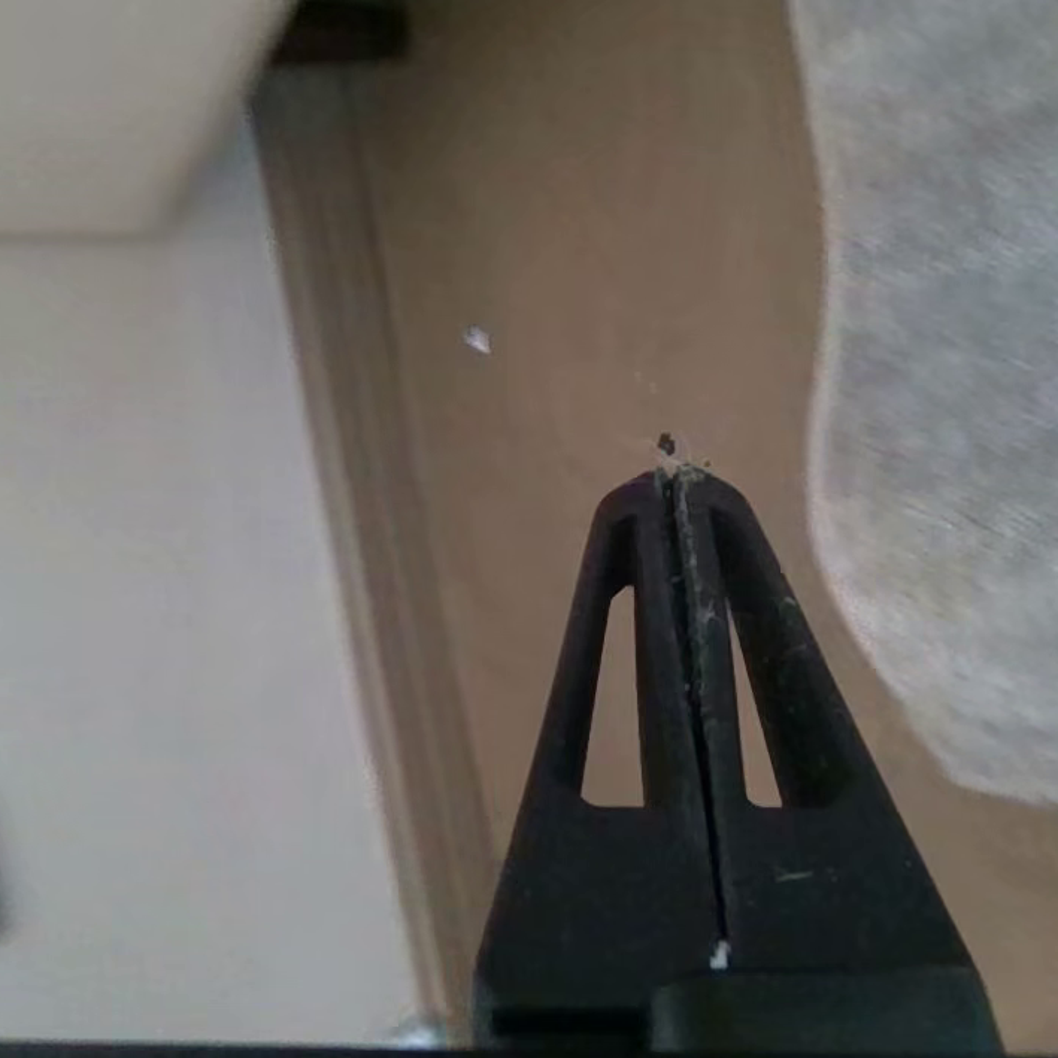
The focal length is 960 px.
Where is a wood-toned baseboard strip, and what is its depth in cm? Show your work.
Position in the image: (300, 106)
Edges: (338, 556), (427, 540)
Span in pixels = sqrt((427 - 338)^2 + (556 - 540)^2) = 90 px
Physical span: about 6.1 cm
Distance from the camera = focal length * physical span / span in pixels = 960 * 6.1 / 90 = 65.1 cm
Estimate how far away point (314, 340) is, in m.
0.651
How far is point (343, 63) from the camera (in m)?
0.634
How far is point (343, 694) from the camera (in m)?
0.638
